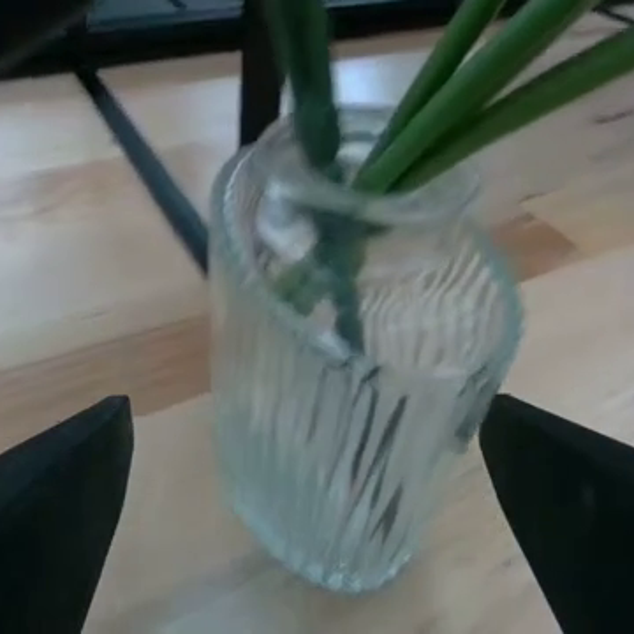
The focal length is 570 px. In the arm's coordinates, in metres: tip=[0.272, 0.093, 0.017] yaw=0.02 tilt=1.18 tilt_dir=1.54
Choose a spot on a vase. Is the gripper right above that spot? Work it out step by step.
Vase: at (349, 414)
Where the gripper would land: (313, 421)
Offset right in the picture ~ 0.004 m
Offset up in the picture ~ -0.006 m
Picture right, in the arm's axes = (cos(yaw), sin(yaw)) = (cos(0.02), sin(0.02)) = (1.000, 0.020)
Picture up, in the arm's axes = (-sin(yaw), cos(yaw)) = (-0.020, 1.000)
Move = offset right * picture right + offset up * picture up = 0.004 * (1.000, 0.020) + (-0.006) * (-0.020, 1.000) = (0.004, -0.006) m
Goal = tip + move = (0.272, 0.093) + (0.004, -0.006) = (0.276, 0.087) m
Length of the move = sqrt(0.004**2 + (-0.006)**2) = 0.007 m
Lined up (within 0.02 m)? 0.007 < 0.02, so yes
